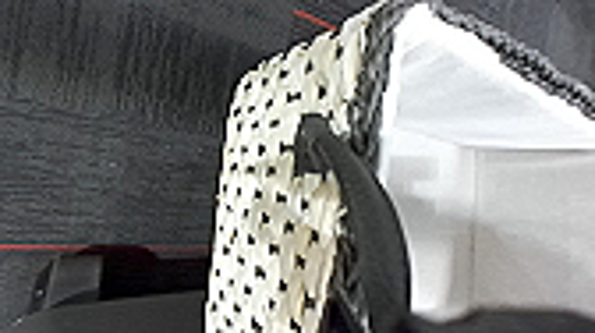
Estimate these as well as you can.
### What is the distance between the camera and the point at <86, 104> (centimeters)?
Approximately 42.7 cm

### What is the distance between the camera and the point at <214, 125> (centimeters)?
Approximately 52.1 cm

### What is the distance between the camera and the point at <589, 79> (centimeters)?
Approximately 118.4 cm

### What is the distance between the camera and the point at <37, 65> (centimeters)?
Approximately 39.5 cm

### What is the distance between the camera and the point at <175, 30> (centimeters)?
Approximately 47.1 cm

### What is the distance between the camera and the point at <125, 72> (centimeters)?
Approximately 44.6 cm

